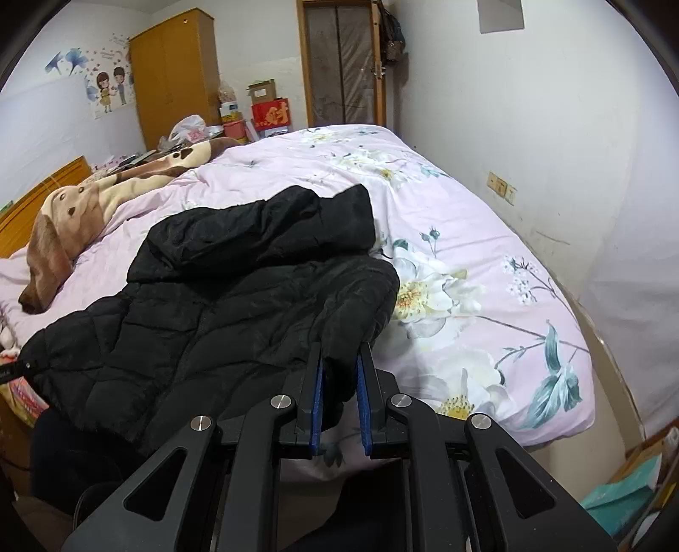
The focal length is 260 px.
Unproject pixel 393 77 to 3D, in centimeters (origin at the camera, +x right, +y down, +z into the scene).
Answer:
(63.5, -233.4, 219.5)

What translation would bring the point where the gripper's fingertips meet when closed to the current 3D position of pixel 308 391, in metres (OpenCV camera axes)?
(-0.011, -0.001, -0.046)

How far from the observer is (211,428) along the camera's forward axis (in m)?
0.062

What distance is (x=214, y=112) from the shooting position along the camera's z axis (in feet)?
6.544

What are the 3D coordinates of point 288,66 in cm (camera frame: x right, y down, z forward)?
(-52.5, -238.6, 205.8)

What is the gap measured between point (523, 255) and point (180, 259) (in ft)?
1.841

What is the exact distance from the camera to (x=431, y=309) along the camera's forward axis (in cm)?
33.2

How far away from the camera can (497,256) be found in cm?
36.0

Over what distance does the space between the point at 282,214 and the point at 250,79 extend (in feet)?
9.295

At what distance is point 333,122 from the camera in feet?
9.209

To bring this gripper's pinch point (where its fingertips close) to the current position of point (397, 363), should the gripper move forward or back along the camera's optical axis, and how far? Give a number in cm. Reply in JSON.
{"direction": "forward", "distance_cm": 13.7}

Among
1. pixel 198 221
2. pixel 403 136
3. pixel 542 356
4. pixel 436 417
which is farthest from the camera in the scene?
pixel 403 136

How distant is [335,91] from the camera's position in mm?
2528

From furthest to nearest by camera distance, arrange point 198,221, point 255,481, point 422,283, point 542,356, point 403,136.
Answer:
1. point 403,136
2. point 198,221
3. point 422,283
4. point 542,356
5. point 255,481

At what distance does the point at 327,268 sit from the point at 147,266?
0.349 m

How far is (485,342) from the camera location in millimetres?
247

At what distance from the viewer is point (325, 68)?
2.292 m

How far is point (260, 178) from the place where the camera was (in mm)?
779

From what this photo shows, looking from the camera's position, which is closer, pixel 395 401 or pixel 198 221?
pixel 395 401

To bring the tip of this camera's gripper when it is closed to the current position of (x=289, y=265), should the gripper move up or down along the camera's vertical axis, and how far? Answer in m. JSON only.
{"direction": "up", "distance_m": 0.067}

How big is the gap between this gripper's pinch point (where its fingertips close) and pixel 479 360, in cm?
18.4

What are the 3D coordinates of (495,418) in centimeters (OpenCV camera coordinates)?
(14.8, 12.4, 18.9)

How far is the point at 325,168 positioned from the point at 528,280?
2.162 feet

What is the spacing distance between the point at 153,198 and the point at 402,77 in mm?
2580

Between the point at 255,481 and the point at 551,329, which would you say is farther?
the point at 551,329

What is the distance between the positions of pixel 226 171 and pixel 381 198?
64.8 cm
